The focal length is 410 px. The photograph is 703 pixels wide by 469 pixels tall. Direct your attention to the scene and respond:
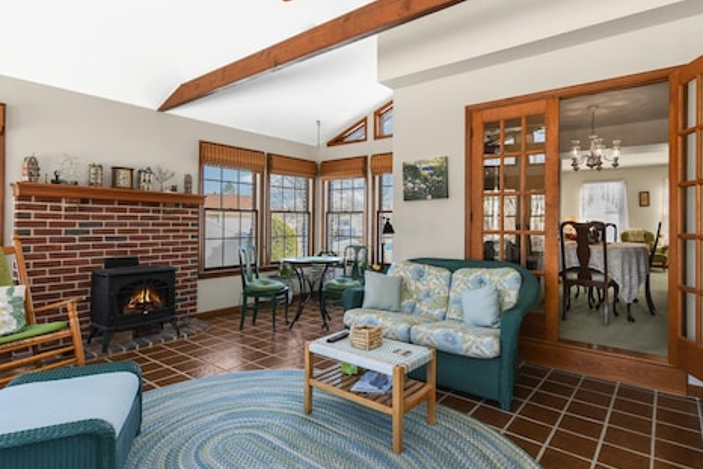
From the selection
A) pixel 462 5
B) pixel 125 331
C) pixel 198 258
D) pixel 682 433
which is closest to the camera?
pixel 682 433

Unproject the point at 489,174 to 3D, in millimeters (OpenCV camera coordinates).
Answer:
(1275, -555, 3680)

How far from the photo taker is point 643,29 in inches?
111

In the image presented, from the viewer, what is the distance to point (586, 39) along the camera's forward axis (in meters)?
3.03

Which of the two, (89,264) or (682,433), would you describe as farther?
(89,264)

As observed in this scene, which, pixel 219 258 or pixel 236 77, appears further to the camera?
pixel 219 258

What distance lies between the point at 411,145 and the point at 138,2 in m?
2.59

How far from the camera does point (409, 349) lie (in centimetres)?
240

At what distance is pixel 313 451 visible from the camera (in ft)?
7.06

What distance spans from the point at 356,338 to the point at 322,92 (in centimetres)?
380

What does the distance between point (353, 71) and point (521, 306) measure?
3.46m

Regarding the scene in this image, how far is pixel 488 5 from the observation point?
3302mm

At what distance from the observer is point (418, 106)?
4083 millimetres

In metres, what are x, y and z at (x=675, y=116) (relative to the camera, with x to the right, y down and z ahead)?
(2.30, -0.83, 2.73)

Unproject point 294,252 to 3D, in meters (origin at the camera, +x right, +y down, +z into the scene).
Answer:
(-0.86, 0.28, 6.56)

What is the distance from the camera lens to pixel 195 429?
7.92ft

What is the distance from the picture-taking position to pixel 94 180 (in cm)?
430

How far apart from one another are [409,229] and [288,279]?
8.02 ft

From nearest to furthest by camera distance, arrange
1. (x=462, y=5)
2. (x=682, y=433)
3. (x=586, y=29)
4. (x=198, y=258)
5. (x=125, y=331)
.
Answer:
(x=682, y=433) → (x=586, y=29) → (x=462, y=5) → (x=125, y=331) → (x=198, y=258)

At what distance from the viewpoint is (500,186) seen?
11.8 ft

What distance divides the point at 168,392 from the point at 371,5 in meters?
3.06

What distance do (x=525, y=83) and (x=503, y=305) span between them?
6.25 feet

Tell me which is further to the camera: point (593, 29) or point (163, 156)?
point (163, 156)
